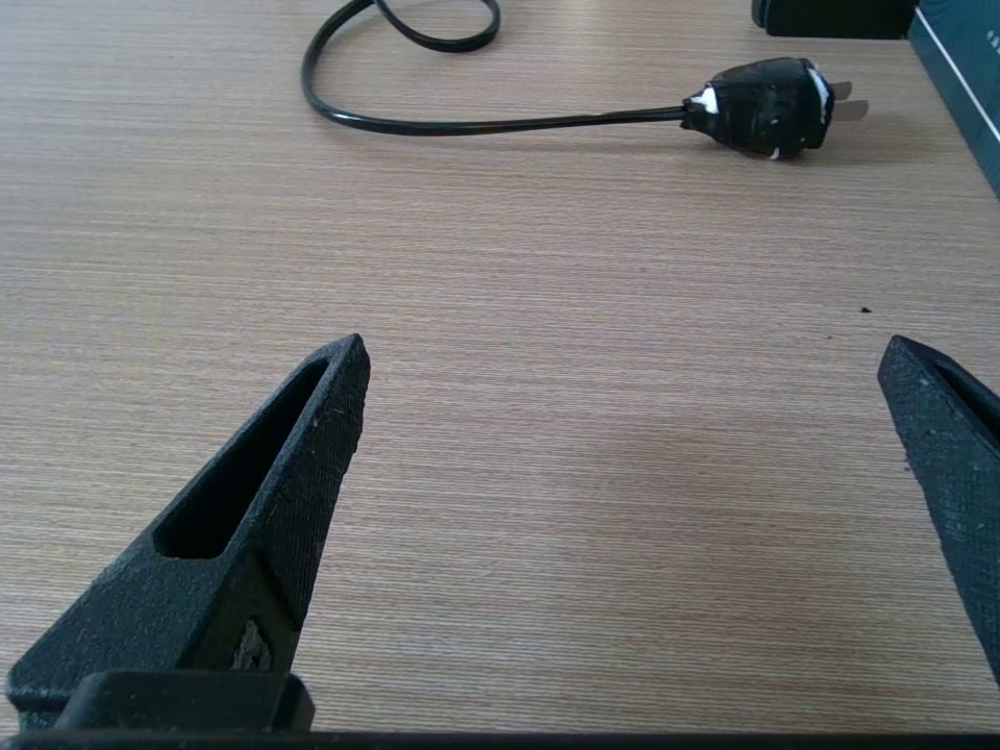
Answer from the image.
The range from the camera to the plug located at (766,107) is 215 millimeters.
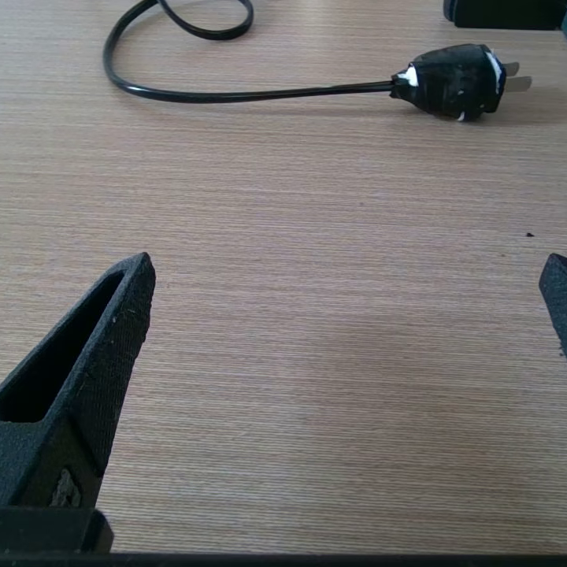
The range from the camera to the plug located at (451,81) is 215 millimeters.
